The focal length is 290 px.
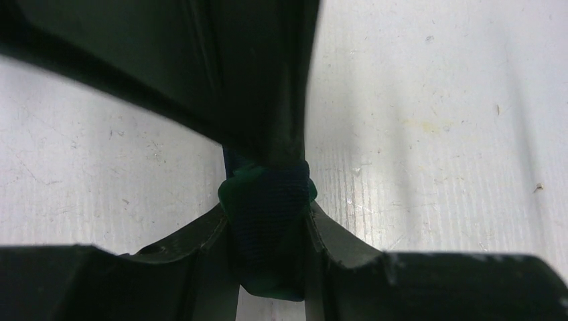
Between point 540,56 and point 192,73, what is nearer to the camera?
point 192,73

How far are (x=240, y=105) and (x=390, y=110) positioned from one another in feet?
0.38

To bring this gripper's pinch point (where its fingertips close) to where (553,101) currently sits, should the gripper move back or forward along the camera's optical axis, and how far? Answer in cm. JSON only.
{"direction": "forward", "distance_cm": 2.0}

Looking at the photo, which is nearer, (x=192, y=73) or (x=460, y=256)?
(x=460, y=256)

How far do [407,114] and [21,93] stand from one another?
0.694ft

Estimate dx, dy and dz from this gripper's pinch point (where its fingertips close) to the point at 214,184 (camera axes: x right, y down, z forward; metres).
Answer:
(-0.031, -0.006, 0.005)

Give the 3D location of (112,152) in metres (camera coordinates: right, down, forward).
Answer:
(-0.091, -0.006, 0.153)

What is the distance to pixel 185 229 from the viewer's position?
9.3 centimetres

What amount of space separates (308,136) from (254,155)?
0.08 meters

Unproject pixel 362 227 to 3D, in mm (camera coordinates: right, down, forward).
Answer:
(43, 35, 157)

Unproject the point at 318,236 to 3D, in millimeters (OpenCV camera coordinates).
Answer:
(11, 22, 86)

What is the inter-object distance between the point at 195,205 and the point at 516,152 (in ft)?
0.60

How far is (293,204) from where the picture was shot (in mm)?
105

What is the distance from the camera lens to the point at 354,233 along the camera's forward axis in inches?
6.18

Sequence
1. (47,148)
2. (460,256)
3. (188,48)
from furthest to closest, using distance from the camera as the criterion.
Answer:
(47,148) → (188,48) → (460,256)

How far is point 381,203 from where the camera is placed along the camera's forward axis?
0.522 ft

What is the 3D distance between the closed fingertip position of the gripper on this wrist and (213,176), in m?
0.03

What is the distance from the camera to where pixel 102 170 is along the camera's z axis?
0.500ft

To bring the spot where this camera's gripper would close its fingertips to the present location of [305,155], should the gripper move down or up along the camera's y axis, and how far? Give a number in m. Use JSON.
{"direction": "up", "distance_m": 0.022}

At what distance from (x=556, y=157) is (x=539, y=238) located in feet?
0.16

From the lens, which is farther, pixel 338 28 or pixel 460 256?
pixel 338 28

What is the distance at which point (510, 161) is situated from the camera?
165 millimetres

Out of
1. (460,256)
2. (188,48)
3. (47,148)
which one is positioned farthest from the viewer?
(47,148)

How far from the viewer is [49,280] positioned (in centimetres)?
3.1

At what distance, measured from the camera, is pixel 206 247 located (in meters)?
0.08

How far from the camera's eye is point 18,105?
0.15 meters

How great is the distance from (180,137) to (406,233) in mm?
134
